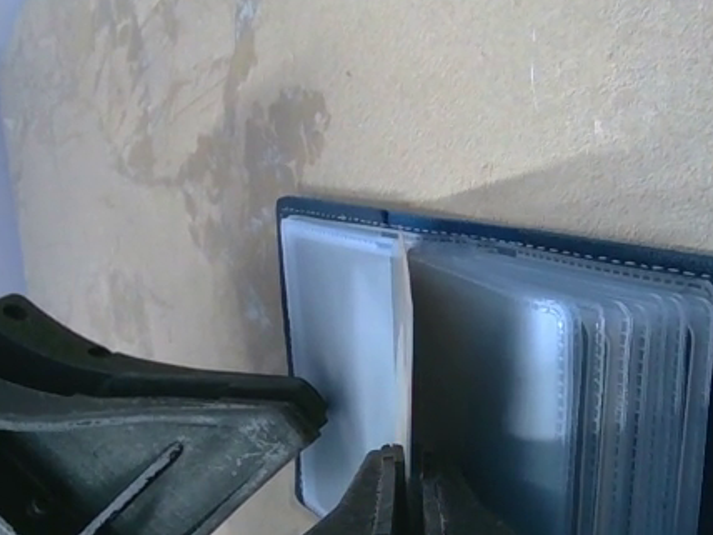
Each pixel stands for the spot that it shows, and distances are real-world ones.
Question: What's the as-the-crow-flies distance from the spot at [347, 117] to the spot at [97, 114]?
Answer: about 27.2 centimeters

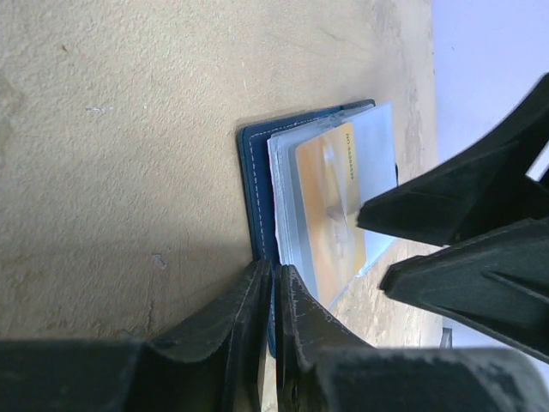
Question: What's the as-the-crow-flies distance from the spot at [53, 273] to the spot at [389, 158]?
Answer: about 22.4 centimeters

